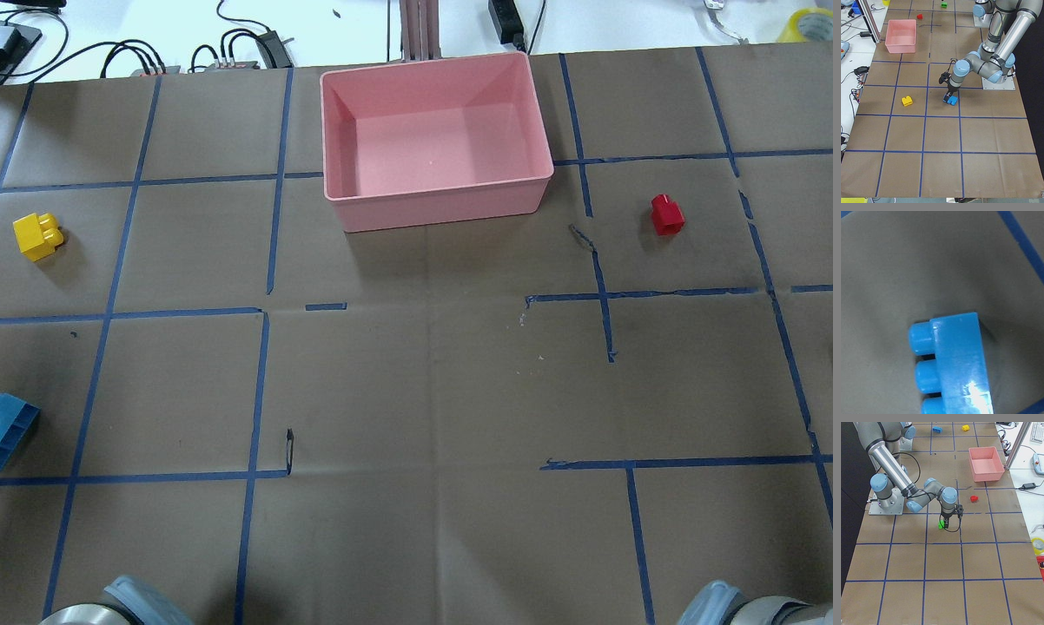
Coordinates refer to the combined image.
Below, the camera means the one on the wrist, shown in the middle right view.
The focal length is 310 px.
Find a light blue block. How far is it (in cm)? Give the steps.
Location: (958, 378)
Endpoints: (916, 383), (986, 372)
Apparent size = sqrt((986 - 916)^2 + (383 - 372)^2) = 71 px
Real size ≈ 5.7 cm
Distance from the camera = focal length * real size / apparent size = 310 * 5.7 / 71 = 24.9 cm
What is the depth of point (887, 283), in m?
0.27
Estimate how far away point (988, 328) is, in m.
0.26
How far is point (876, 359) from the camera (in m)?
0.27
